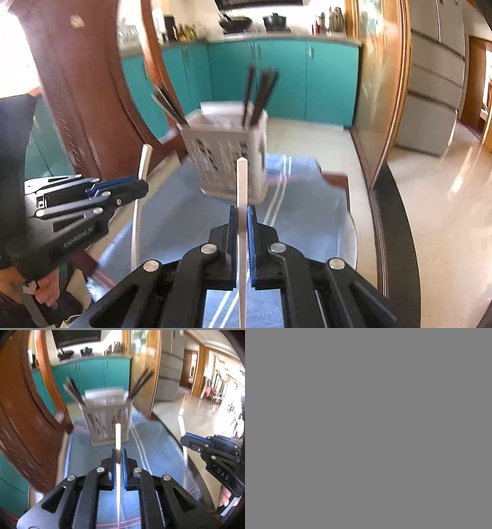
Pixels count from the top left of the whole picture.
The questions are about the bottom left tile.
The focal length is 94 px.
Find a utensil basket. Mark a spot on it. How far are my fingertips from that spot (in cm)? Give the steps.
Where the fingertips would meet: pixel (118, 453), depth: about 13.1 cm
Utensil basket: pixel (107, 420), depth: about 24.7 cm
Ahead = object depth - fingertip depth = 24.7 - 13.1 = 11.6 cm
Right of the fingertips: about -3.0 cm
Down from the fingertips: about -5.7 cm
Total distance = sqrt(ahead^2 + right^2 + down^2) = sqrt(11.6^2 + (-3.0)^2 + (-5.7)^2) = 13.3 cm
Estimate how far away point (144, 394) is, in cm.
108.4
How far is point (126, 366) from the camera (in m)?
1.261
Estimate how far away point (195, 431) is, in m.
1.197
